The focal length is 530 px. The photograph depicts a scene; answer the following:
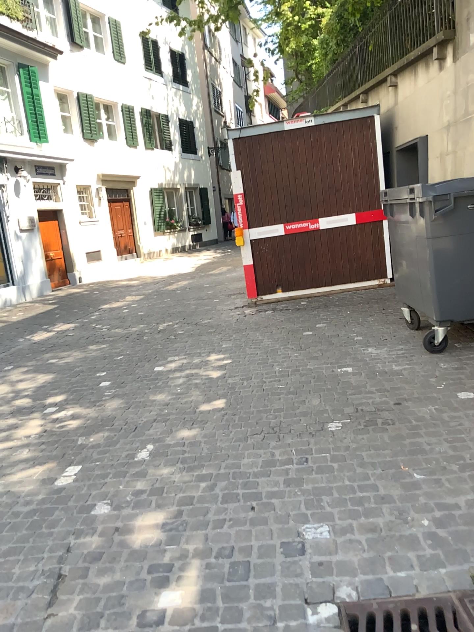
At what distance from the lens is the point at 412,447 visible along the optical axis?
2.77 m

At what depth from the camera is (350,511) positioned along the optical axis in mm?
2281

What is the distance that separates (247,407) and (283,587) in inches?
71.0

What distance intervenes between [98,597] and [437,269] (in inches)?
127

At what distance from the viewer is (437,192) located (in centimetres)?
388

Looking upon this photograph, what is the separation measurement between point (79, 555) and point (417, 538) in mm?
1377

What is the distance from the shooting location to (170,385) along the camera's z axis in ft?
14.5

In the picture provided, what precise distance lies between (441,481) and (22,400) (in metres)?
3.53

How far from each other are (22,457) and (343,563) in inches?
87.0

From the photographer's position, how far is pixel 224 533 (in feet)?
7.30

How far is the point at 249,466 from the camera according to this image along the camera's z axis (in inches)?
109

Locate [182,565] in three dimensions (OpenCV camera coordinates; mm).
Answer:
(-216, 981, 2051)

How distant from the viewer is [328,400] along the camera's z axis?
3.58 meters

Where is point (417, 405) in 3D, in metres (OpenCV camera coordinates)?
(1.12, 0.57, 3.30)

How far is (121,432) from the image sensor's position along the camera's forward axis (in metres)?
3.50

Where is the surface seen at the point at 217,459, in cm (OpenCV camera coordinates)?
(-11, 80, 290)

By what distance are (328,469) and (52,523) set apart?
4.46 feet

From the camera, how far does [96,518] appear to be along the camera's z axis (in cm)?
245
